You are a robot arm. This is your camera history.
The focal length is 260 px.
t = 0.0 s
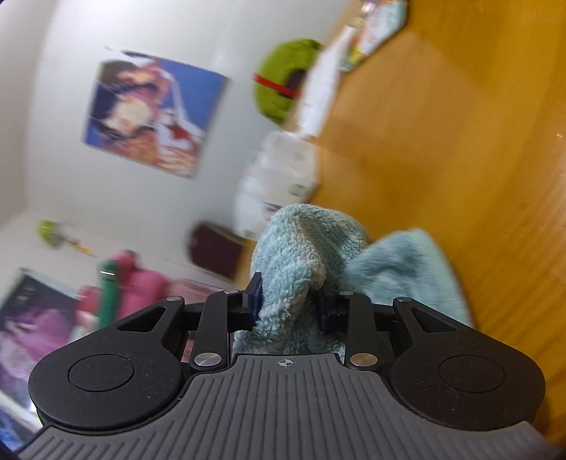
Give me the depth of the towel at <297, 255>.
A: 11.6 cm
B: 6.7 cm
A: 11.6 cm
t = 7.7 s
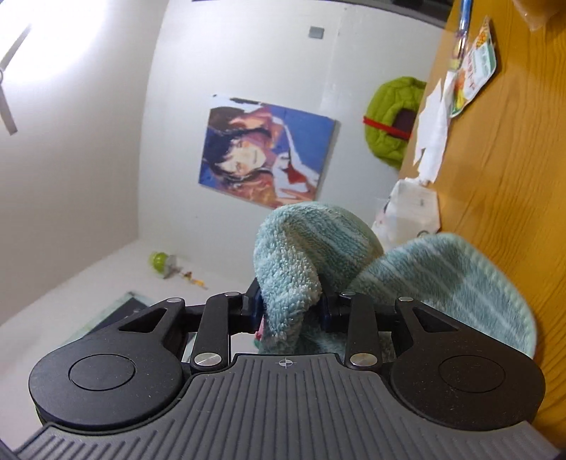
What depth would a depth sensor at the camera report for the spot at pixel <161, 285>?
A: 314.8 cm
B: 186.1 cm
B: 186.1 cm
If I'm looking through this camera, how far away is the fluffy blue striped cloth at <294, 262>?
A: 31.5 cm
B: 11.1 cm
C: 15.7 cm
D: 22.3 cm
B: 11.1 cm
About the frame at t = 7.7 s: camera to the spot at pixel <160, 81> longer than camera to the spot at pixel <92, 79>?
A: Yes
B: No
A: Yes
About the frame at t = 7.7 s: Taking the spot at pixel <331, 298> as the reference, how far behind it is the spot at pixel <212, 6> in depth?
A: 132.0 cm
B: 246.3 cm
A: 132.0 cm
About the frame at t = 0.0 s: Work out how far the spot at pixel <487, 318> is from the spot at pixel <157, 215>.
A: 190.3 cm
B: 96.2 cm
A: 190.3 cm
